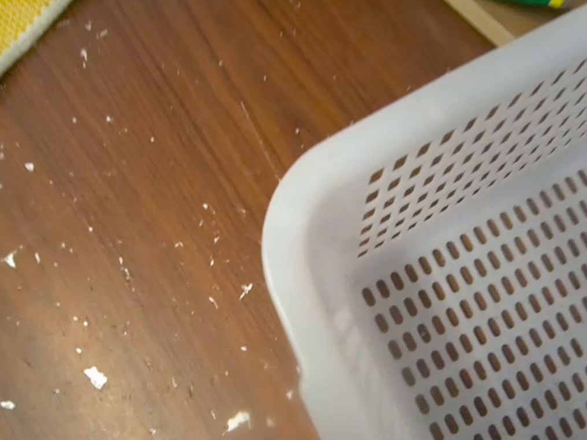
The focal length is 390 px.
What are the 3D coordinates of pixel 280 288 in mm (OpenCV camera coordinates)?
(-4, 23, 133)

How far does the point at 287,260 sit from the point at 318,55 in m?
0.185

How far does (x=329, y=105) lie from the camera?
0.269 m

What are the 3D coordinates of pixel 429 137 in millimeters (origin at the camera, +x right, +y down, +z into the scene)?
(52, -28, 153)

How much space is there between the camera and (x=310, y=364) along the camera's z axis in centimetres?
12.7

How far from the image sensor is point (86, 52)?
0.267 m

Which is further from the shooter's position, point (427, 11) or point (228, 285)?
point (427, 11)

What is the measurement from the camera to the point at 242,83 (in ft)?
0.883

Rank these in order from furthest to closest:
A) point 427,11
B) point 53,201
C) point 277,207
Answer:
point 427,11 > point 53,201 > point 277,207

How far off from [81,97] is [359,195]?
7.95 inches

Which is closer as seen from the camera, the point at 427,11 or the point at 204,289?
the point at 204,289

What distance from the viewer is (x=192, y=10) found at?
0.281 metres

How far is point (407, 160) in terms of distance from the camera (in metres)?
0.158

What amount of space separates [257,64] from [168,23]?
67 millimetres

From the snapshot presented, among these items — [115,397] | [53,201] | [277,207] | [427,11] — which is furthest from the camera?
[427,11]

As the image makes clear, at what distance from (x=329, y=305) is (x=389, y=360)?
10.6cm

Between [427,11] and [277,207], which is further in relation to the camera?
[427,11]

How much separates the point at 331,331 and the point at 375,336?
0.103 meters

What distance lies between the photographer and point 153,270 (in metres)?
0.231

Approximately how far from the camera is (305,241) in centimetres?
13.8

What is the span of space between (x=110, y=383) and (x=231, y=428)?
0.074 m

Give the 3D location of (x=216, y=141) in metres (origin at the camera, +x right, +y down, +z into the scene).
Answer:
(-0.049, -0.046, 0.257)

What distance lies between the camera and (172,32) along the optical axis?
0.276m
